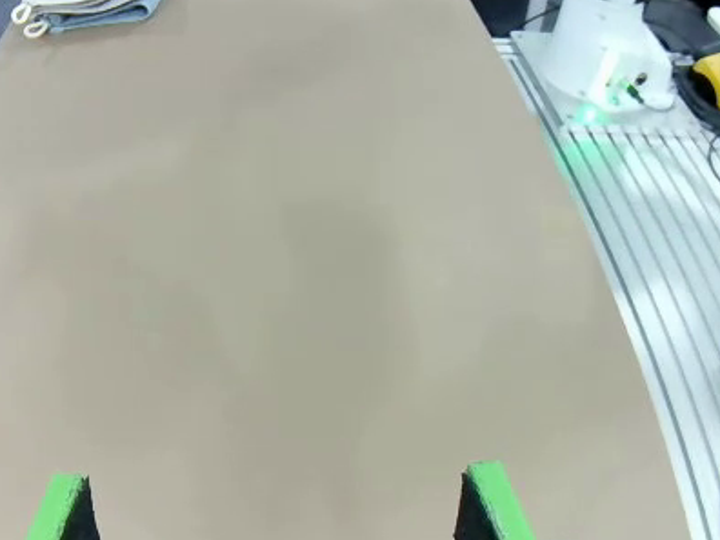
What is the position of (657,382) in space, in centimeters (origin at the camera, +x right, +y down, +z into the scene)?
(30.1, 10.8, 61.3)

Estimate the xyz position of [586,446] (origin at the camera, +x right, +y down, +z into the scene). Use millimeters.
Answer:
(152, 114, 411)

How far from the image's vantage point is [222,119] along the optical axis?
61.0cm

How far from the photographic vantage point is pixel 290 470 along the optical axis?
1.280ft

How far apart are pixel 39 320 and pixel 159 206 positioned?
142mm

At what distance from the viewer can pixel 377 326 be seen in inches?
18.32

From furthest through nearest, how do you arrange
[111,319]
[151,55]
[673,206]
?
[673,206] > [151,55] > [111,319]

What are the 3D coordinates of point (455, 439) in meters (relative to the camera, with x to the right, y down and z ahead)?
(0.063, 0.107, 0.411)

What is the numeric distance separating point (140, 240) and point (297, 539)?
0.883ft

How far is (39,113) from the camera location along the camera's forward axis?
2.016 ft

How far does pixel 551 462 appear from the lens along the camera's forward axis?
0.402 m

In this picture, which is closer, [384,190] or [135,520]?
[135,520]

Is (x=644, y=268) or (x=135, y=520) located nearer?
(x=135, y=520)

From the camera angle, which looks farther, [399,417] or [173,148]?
[173,148]

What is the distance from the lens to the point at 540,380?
0.443 m

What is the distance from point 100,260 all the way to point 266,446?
0.681ft

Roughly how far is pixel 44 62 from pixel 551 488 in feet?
2.241

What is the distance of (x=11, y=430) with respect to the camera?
391 millimetres

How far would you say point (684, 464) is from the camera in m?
0.555

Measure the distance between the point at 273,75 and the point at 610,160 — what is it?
452mm

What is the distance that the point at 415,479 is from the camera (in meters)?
0.392

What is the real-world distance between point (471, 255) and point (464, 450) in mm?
165

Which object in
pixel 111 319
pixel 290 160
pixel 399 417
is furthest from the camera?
pixel 290 160
